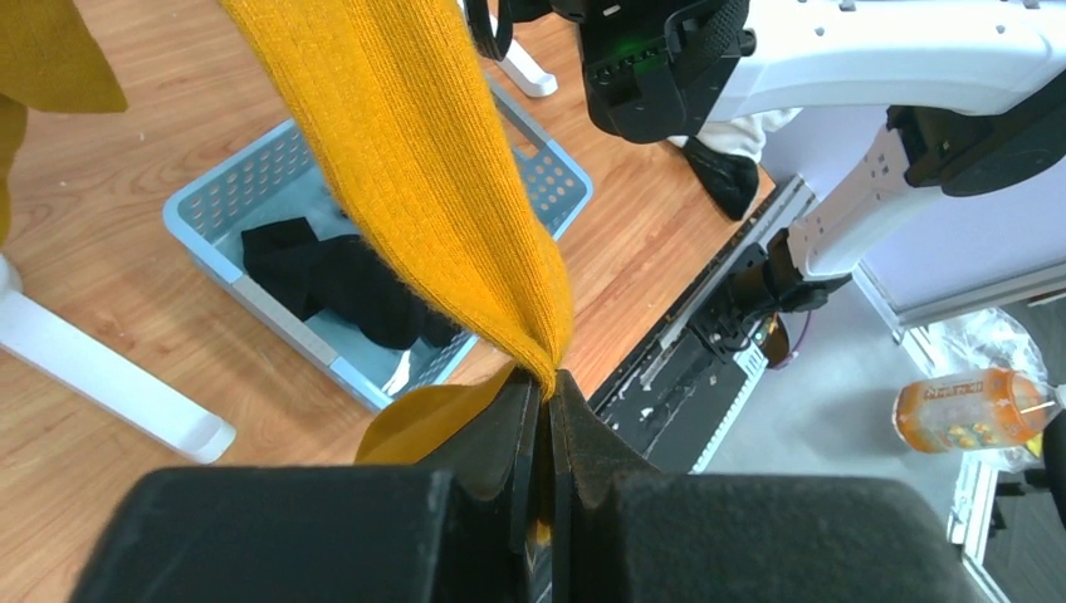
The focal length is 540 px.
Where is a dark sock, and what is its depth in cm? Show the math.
Pixel: (727, 172)
Endpoints: (704, 187), (742, 156)
Apparent size = √((742 − 704)² + (187 − 156)²) = 49 px
Real size ≈ 6.8 cm
Distance from the camera = focal length × real size / apparent size = 540 × 6.8 / 49 = 74.9 cm
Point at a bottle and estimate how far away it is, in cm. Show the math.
Pixel: (978, 408)
Endpoints: (977, 370), (983, 447)
Apparent size = √((983 − 977)² + (447 − 370)²) = 77 px
Real size ≈ 9.9 cm
Distance from the camera = focal length × real size / apparent size = 540 × 9.9 / 77 = 69.4 cm
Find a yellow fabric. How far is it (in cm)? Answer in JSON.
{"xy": [397, 156], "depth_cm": 11.9}
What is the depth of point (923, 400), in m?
0.76
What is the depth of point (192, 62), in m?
0.46
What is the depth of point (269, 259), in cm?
38.2
